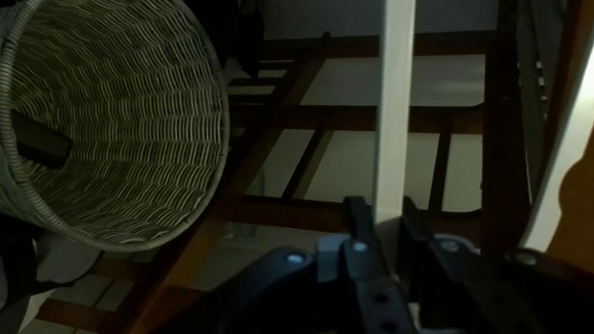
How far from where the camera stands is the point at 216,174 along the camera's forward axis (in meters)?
0.558

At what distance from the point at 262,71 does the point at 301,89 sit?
0.599 feet

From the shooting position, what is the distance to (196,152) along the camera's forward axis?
57.9 cm

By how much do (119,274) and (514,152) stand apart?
753mm

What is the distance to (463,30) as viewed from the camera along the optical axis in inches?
52.49

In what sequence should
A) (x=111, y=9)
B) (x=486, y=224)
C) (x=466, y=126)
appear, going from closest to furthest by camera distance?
(x=111, y=9)
(x=486, y=224)
(x=466, y=126)

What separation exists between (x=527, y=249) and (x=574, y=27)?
215 millimetres

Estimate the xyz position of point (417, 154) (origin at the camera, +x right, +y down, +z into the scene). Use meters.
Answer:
(0.280, -0.028, 1.071)

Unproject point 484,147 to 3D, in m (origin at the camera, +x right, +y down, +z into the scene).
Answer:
(0.372, -0.038, 0.914)

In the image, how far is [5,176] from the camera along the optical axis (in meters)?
0.357

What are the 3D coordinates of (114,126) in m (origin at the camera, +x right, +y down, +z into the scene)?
(-0.251, -0.056, 0.630)

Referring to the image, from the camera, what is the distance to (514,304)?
0.094 meters

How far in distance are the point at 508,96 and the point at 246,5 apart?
0.649 m

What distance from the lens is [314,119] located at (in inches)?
47.01

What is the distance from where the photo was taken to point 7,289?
1.706 ft

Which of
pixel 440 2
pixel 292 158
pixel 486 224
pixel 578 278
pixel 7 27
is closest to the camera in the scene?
pixel 578 278

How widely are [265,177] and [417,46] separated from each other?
2.049 feet

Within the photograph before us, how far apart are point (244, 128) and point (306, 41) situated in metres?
0.478

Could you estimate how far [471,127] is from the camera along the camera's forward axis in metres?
1.025

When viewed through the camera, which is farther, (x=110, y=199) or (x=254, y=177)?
(x=254, y=177)

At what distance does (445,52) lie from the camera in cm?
129.6

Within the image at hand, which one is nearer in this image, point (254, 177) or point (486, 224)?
point (486, 224)
